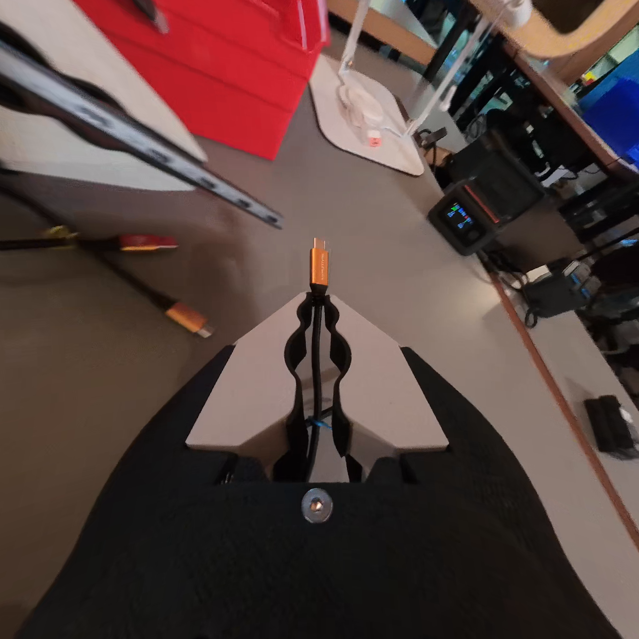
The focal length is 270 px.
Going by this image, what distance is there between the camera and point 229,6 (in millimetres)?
159

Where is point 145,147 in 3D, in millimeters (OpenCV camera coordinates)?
(-67, -66, 104)

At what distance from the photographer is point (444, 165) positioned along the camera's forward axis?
0.498 metres

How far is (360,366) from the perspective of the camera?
3.44 inches

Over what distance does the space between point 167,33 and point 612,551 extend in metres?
0.518

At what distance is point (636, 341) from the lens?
6.698 ft

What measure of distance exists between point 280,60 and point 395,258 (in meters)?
0.183

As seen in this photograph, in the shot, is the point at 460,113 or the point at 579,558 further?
the point at 460,113

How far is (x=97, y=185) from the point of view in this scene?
0.179 meters

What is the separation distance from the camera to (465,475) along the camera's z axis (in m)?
0.058

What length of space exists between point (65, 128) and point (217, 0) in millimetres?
132

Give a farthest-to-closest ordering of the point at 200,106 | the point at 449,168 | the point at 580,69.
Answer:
the point at 580,69, the point at 449,168, the point at 200,106

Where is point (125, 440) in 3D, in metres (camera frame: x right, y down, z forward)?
(-0.094, 0.059, 0.130)

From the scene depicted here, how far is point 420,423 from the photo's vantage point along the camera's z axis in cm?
6.9

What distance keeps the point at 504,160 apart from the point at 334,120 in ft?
0.685

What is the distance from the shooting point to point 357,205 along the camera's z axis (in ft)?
0.960

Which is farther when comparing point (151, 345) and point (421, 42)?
point (421, 42)

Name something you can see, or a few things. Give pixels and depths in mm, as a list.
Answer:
- hub (207, 183): 125 mm
- red bin (224, 69): 188 mm
- small black block (612, 428): 282 mm
- grey table (397, 311): 248 mm
